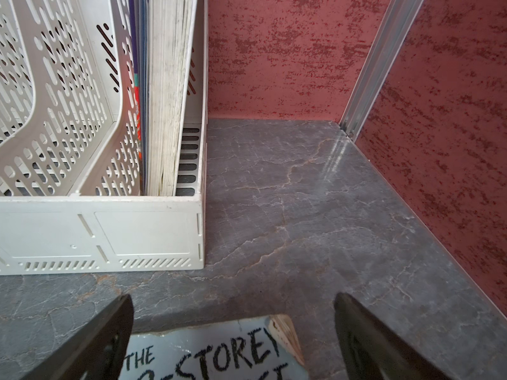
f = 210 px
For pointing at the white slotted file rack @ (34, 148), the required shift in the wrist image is up.
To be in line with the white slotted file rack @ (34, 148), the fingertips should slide 193 millimetres to the left.
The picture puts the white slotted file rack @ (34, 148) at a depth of 208 millimetres.
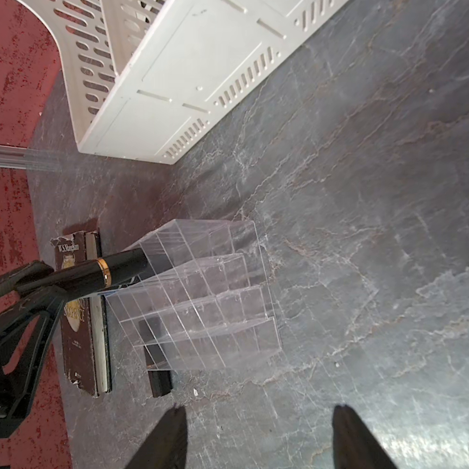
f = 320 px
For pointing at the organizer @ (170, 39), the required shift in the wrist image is up.
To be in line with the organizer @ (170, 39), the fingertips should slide 49 millimetres to the left.
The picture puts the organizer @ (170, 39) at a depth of 178 millimetres.
